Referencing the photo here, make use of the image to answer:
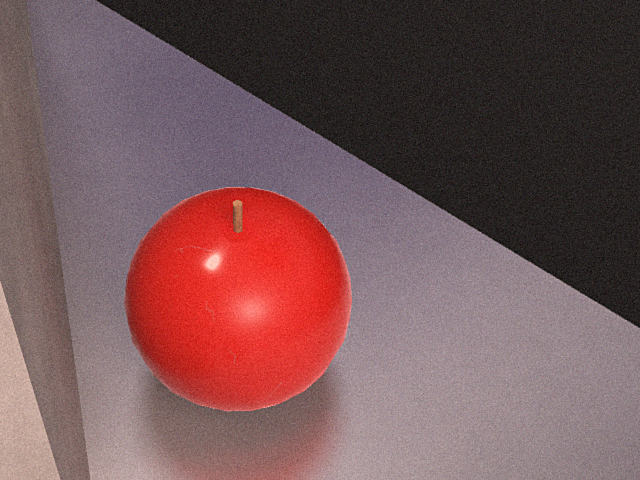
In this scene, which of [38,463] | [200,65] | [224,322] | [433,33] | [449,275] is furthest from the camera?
[433,33]

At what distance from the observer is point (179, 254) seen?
269 millimetres

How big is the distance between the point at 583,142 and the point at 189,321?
1.682ft

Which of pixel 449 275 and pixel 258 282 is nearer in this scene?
pixel 258 282

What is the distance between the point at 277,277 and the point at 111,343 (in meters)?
0.08

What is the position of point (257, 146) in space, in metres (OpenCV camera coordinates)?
(-0.023, -0.035, 0.379)

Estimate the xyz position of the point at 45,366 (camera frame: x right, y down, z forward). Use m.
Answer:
(-0.053, 0.024, 0.194)

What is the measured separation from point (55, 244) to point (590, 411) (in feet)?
0.57

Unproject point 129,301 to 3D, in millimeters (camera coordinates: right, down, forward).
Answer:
(-53, 17, 280)

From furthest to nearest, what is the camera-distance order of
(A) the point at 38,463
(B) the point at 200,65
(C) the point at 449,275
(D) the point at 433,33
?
(D) the point at 433,33 > (B) the point at 200,65 > (C) the point at 449,275 > (A) the point at 38,463

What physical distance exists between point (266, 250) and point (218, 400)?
0.04 m

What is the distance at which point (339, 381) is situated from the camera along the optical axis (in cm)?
31.3

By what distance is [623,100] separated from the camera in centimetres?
67.4

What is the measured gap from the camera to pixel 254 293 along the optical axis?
263 millimetres

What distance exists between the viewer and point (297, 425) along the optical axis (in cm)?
30.2

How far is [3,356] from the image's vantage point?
153 mm

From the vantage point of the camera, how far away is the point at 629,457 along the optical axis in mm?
300

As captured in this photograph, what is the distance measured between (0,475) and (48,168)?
201 millimetres

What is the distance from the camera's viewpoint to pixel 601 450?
0.30m

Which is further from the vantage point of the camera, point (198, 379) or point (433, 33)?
point (433, 33)

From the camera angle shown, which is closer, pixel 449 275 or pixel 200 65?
pixel 449 275

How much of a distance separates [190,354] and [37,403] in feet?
0.34

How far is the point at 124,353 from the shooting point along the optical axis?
0.32 metres
